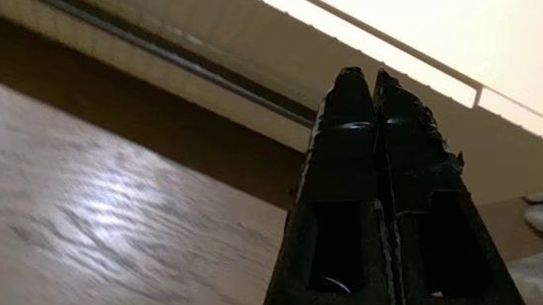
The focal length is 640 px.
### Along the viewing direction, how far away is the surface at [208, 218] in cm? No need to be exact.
87

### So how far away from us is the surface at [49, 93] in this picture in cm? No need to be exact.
85

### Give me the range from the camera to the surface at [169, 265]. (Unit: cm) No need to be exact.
84

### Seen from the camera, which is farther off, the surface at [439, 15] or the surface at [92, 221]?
surface at [92, 221]

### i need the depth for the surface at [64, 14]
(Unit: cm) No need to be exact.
60

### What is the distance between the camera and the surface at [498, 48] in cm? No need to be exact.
53

